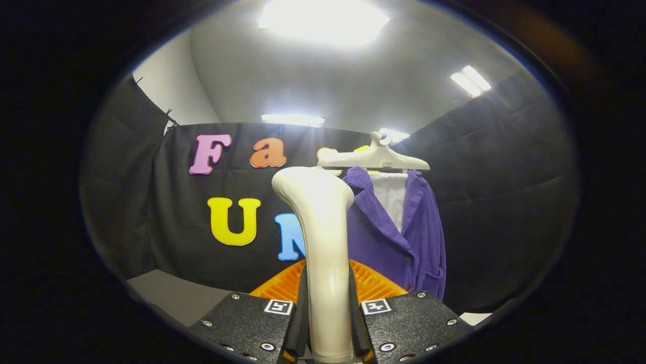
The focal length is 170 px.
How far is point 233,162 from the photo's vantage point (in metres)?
0.870

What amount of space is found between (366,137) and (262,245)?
46.06 inches

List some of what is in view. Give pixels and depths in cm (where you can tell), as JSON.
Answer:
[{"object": "purple corduroy jacket", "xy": [404, 237], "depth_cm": 38.1}, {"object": "white hanger", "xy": [375, 158]}, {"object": "white garment steamer", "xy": [323, 243], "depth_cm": 11.6}]

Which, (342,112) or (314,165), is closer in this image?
(314,165)

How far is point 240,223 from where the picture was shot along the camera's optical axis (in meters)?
0.783

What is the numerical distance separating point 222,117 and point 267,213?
2.543 m

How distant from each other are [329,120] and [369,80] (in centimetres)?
124.1

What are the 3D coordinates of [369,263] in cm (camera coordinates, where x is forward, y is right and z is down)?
(34.9, 10.0, 20.3)

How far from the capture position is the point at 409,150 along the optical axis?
3.764 feet

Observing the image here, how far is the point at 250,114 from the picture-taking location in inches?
92.03

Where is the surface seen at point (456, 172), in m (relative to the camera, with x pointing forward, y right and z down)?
(0.724, 0.726, -0.108)

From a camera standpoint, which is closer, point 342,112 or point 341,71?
point 341,71

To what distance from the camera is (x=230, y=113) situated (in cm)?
213.3

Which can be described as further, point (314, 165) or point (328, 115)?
point (328, 115)

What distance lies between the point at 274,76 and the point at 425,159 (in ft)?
6.599

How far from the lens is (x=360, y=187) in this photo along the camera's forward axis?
1.299 ft

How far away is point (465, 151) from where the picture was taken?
656mm

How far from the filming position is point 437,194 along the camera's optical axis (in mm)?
849
